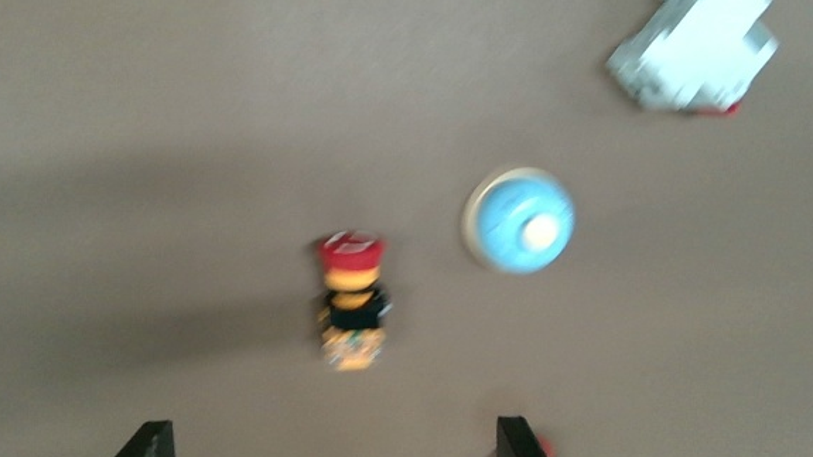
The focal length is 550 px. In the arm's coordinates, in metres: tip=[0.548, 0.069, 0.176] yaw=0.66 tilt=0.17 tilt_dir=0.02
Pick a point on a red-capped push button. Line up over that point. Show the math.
Red-capped push button: pixel (351, 303)
Going straight down, the gripper lands at: (312, 264)
Error right in the image ≈ 0.021 m
Error up in the image ≈ -0.017 m
Image right, in the arm's axes = (cos(yaw), sin(yaw)) = (cos(0.66), sin(0.66)) = (0.790, 0.613)
Image up, in the arm's axes = (-sin(yaw), cos(yaw)) = (-0.613, 0.790)
Move = error right × image right + error up × image up = 0.021 × (0.790, 0.613) + (-0.017) × (-0.613, 0.790) = (0.027, -0.001) m
New position = tip + move = (0.548, 0.069) + (0.027, -0.001) = (0.575, 0.068) m
Length of the move = √(0.027² + (-0.001)²) = 0.027 m
Lined up to begin with (within 0.02 m)? 0.027 ≥ 0.02, so no
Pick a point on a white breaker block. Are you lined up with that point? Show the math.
White breaker block: pixel (694, 36)
Going straight down, the gripper lands at: (312, 264)
Error right in the image ≈ 0.221 m
Error up in the image ≈ 0.132 m
Image right, in the arm's axes = (cos(yaw), sin(yaw)) = (cos(0.66), sin(0.66)) = (0.790, 0.613)
Image up, in the arm's axes = (-sin(yaw), cos(yaw)) = (-0.613, 0.790)
Move = error right × image right + error up × image up = 0.221 × (0.790, 0.613) + 0.132 × (-0.613, 0.790) = (0.094, 0.240) m
New position = tip + move = (0.548, 0.069) + (0.094, 0.240) = (0.642, 0.309) m
Length of the move = √(0.094² + 0.240²) = 0.258 m
Lined up (within 0.02 m)? 0.258 ≥ 0.02, so no
